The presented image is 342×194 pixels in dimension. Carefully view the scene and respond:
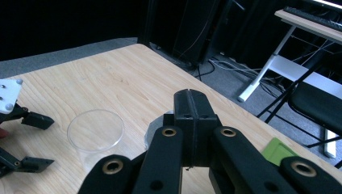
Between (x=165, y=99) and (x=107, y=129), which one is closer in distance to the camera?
(x=107, y=129)

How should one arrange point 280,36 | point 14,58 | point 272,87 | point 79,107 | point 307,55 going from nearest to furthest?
point 79,107, point 14,58, point 307,55, point 280,36, point 272,87

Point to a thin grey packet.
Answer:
(153,128)

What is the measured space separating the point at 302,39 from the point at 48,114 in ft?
6.587

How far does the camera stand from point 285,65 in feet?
5.163

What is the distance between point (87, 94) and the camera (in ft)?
1.308

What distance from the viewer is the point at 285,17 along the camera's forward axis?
3.792 feet

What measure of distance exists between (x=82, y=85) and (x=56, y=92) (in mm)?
54

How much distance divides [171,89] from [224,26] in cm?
136.6

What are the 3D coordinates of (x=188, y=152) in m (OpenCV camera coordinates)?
(0.008, 0.026, 0.082)

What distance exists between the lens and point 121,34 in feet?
5.703

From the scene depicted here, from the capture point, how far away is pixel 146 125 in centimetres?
37.4

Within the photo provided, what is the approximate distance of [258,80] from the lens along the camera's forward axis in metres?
1.786

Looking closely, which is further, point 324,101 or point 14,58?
point 14,58

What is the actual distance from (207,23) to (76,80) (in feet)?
4.087

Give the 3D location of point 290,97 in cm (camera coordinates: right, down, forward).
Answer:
(67.7, 0.4, 98.8)

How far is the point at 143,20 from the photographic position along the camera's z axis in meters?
1.456

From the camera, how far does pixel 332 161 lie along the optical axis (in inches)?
51.21
